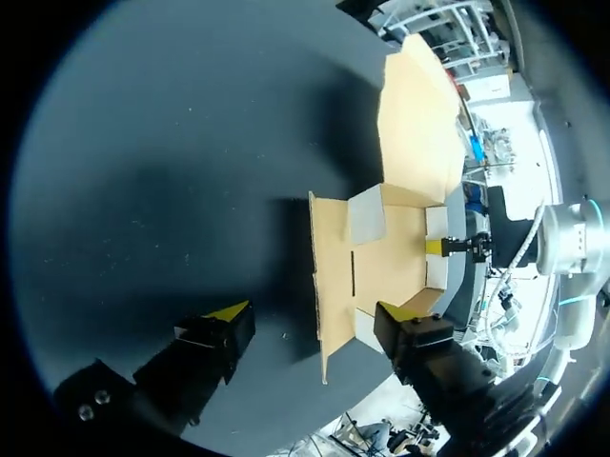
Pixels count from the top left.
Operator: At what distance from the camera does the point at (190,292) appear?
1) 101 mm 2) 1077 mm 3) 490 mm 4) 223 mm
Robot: 1
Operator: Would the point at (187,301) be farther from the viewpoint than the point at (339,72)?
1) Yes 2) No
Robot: 2
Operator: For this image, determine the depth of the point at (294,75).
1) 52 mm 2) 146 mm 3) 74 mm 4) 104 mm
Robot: 2
